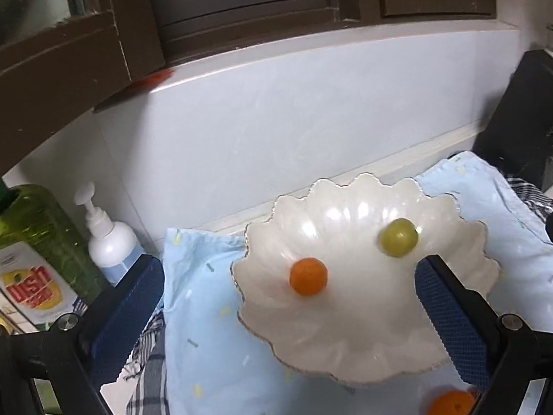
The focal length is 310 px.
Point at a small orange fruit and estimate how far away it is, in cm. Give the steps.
Position in the image: (308, 273)
Opposite edges: (289, 276), (327, 276)
Size in pixels = 327 − 289 = 38 px
Actual size ≈ 4.3 cm
Depth = focal length × actual size ÷ size in pixels = 310 × 4.3 ÷ 38 = 35.1 cm
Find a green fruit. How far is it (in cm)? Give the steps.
Position in the image: (400, 237)
Opposite edges: (383, 251), (414, 225)
Size in pixels = √((414 − 383)² + (251 − 225)²) = 40 px
Actual size ≈ 4.8 cm
Depth = focal length × actual size ÷ size in pixels = 310 × 4.8 ÷ 40 = 37.2 cm
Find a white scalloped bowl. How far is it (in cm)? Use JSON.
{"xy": [367, 330], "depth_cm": 28.8}
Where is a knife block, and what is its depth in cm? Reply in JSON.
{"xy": [518, 142], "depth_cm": 41.7}
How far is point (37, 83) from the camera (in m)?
0.151
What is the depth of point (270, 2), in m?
0.435
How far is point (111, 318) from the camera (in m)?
0.069
